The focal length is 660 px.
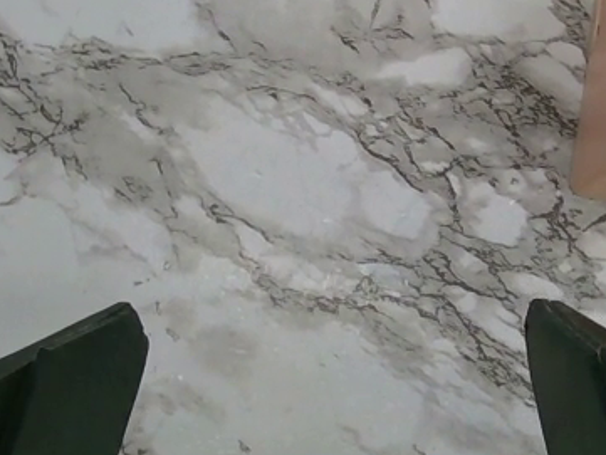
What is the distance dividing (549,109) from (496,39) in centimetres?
3.9

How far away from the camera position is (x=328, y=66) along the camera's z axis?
0.290 m

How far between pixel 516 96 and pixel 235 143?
123 millimetres

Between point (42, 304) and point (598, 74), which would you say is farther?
point (42, 304)

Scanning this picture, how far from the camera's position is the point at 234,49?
29.5 cm

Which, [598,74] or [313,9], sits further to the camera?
[313,9]

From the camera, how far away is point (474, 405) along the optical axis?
25.9 cm

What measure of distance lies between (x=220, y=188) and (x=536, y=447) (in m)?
0.167

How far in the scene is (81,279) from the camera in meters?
0.283

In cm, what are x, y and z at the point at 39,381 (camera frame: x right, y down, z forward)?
(-4.0, 2.4, 10.5)

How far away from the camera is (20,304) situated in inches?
11.17

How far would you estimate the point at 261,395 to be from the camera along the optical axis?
0.268 meters

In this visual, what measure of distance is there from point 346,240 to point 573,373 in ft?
0.543

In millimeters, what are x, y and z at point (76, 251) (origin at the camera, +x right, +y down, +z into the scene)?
(-94, 10, 285)

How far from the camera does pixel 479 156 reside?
0.276 m

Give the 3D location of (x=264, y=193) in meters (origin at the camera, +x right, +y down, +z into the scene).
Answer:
(-0.016, -0.014, 0.282)

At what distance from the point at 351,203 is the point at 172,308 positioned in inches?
3.38

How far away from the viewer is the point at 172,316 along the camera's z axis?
0.277 metres

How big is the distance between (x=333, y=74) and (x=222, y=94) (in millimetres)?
49

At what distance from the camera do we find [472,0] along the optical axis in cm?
28.9
